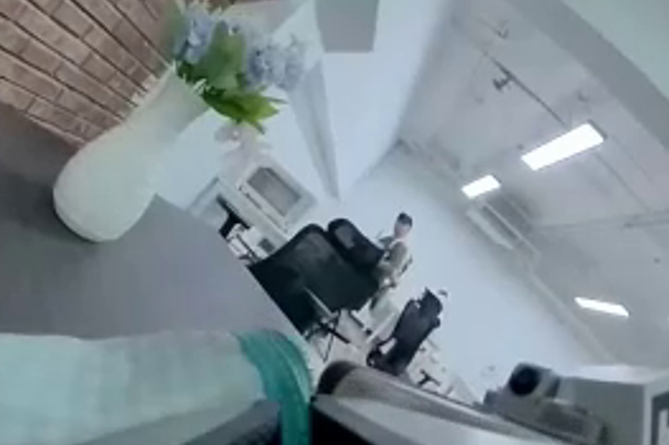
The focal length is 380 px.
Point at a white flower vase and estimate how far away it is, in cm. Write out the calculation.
Location: (110, 184)
Endpoints: (105, 132), (156, 182)
Apparent size = √((156 - 105)² + (182 - 132)²) = 71 px
Physical size ≈ 7.8 cm
Depth = focal length × physical size / apparent size = 380 × 7.8 / 71 = 41.7 cm
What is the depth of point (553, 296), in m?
4.757
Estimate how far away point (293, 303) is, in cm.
156.8
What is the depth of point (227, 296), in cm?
61.7
